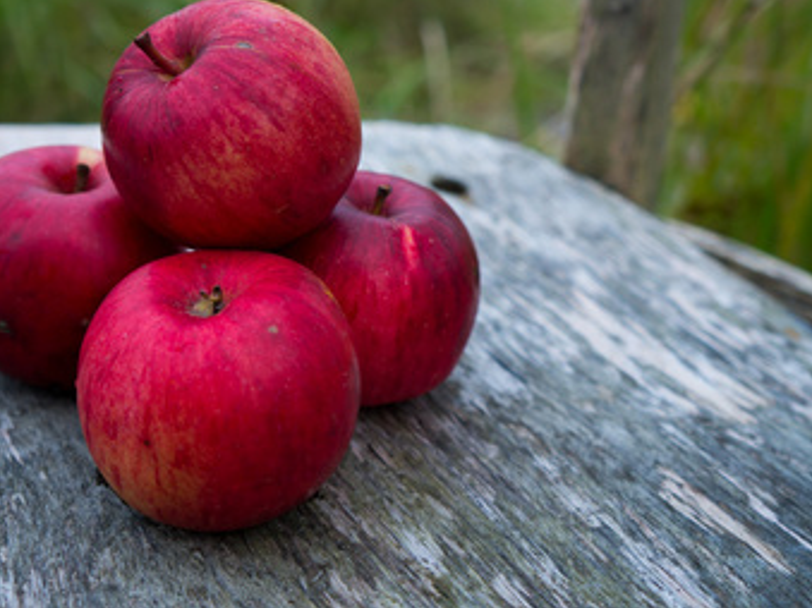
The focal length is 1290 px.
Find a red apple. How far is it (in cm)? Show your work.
Position in the image: (219, 388)
Opposite edges: (120, 496), (317, 278)
Size in pixels = √((317 - 120)² + (496 - 278)²) = 294 px
True size ≈ 7.2 cm
Depth = focal length · true size / size in pixels = 1290 · 7.2 / 294 = 31.6 cm
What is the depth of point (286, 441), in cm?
31.6
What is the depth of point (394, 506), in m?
0.349
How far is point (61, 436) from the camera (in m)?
0.366
